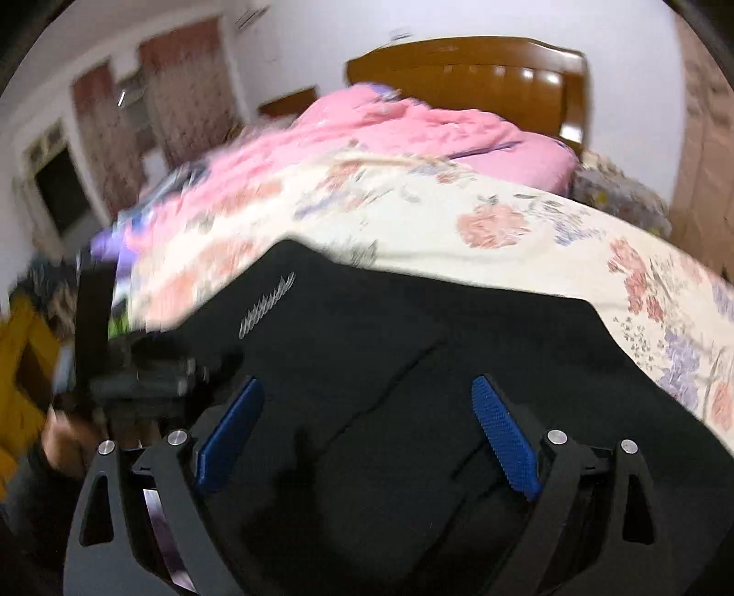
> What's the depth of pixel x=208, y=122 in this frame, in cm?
298.3cm.
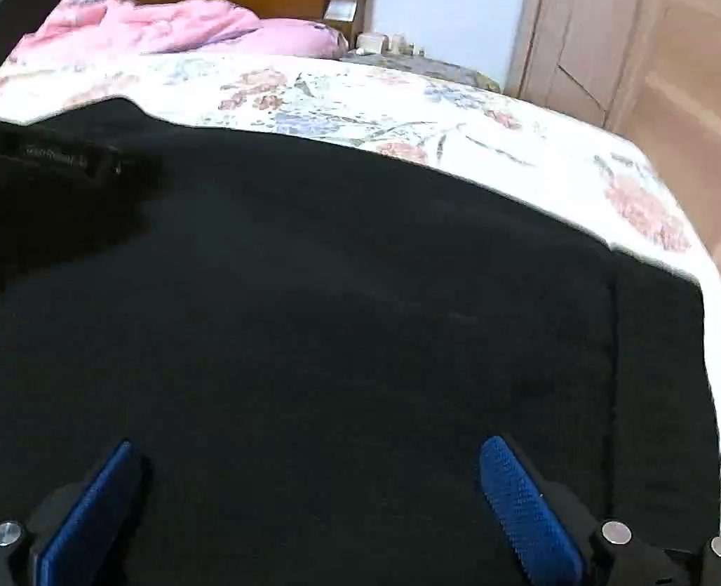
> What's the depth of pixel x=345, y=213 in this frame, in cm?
17.5cm.
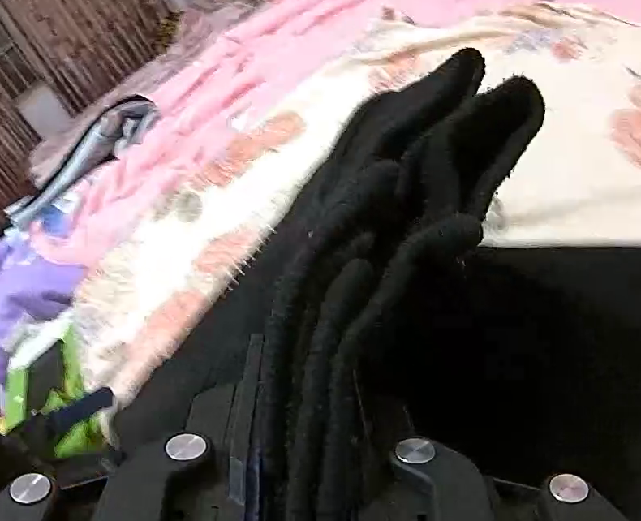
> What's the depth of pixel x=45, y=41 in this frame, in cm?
343.8cm.
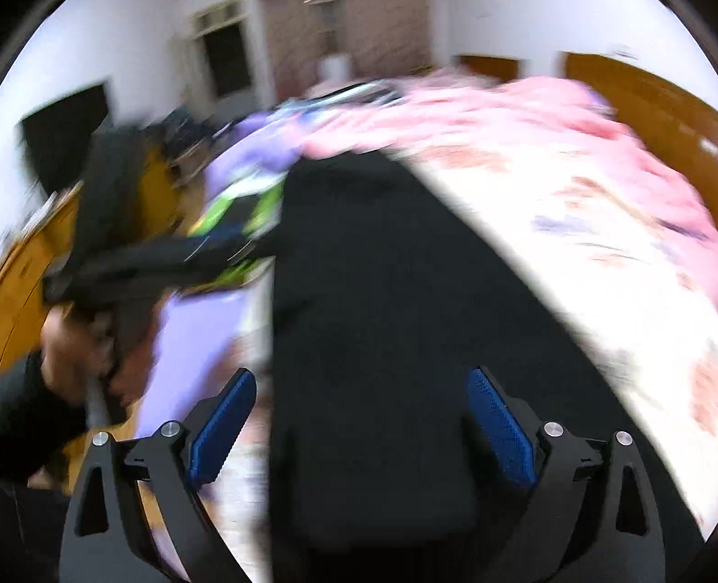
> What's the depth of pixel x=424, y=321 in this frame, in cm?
18.4cm.
